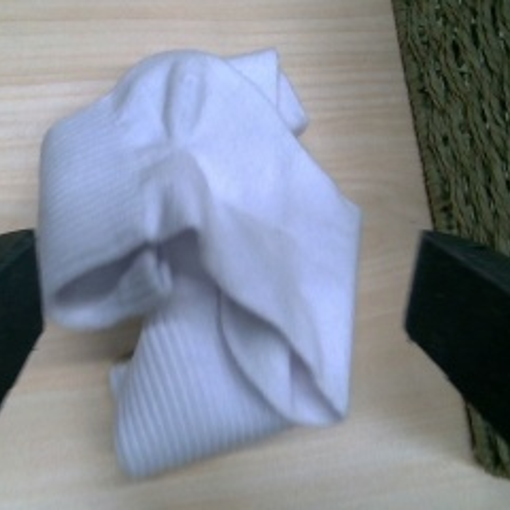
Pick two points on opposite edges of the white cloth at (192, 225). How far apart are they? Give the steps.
Real size ≈ 14.0 cm
Edges: (146, 61), (254, 441)
Apparent size = √((254 − 146)² + (441 − 61)²) = 395 px
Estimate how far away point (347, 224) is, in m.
0.18
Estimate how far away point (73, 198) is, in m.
0.15
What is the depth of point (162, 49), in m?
0.21
